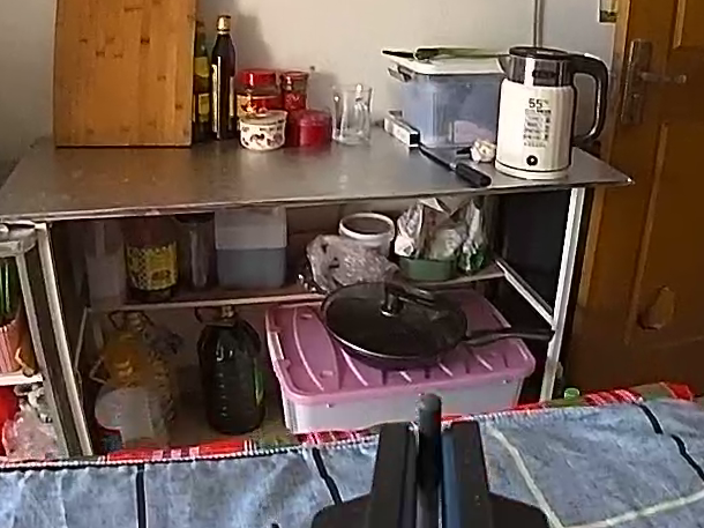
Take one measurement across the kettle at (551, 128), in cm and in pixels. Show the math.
Real size ≈ 23.8 cm
Endpoints: (550, 176), (555, 49)
Size in pixels = √((555 − 550)² + (176 − 49)²) = 127 px
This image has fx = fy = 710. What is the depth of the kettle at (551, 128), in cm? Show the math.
Depth = focal length × real size ÷ size in pixels = 710 × 23.8 ÷ 127 = 133.1 cm
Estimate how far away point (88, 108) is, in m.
1.34
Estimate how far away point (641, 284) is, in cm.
165.6
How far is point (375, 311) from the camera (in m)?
1.45
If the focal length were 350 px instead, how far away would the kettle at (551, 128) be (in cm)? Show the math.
Depth = focal length × real size ÷ size in pixels = 350 × 23.8 ÷ 127 = 65.6 cm
